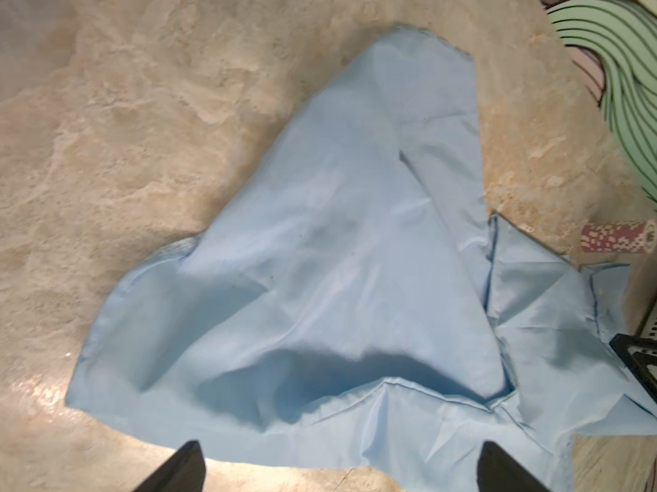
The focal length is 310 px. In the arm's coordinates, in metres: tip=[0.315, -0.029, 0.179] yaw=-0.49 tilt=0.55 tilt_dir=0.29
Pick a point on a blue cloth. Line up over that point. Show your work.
Blue cloth: at (360, 326)
Going straight down, the gripper lands at: (256, 335)
Offset right in the picture ≈ 0.090 m
Offset up in the picture ≈ -0.004 m
Picture right, in the arm's axes = (cos(yaw), sin(yaw)) = (cos(-0.49), sin(-0.49)) = (0.882, -0.471)
Picture up, in the arm's axes = (-sin(yaw), cos(yaw)) = (0.471, 0.882)
Move = offset right · picture right + offset up · picture up = 0.090 · (0.882, -0.471) + (-0.004) · (0.471, 0.882) = (0.077, -0.046) m
New position = tip + move = (0.315, -0.029) + (0.077, -0.046) = (0.392, -0.075) m
Length of the move = √(0.077² + (-0.046)²) = 0.090 m
Lined up already (within 0.02 m)? 0.090 ≥ 0.02, so no
